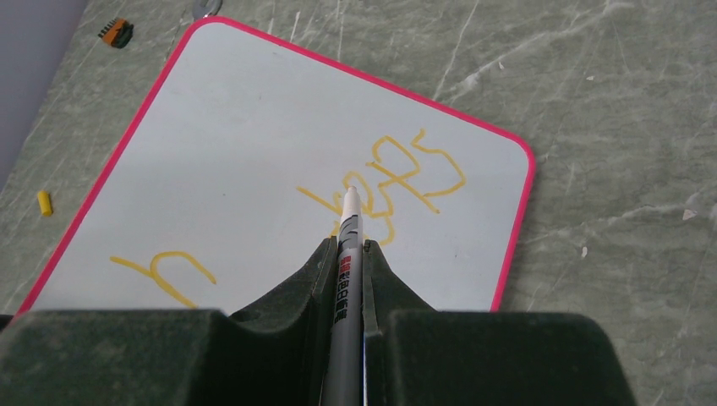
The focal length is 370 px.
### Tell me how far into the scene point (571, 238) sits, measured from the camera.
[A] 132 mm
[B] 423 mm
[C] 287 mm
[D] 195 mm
C

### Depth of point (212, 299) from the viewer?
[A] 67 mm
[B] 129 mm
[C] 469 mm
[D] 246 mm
D

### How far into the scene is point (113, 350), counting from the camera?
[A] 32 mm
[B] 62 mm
A

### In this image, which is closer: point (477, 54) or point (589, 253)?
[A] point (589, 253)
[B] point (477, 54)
A

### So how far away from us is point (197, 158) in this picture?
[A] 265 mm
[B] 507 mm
A

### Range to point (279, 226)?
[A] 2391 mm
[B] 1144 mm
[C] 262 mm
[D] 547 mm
C

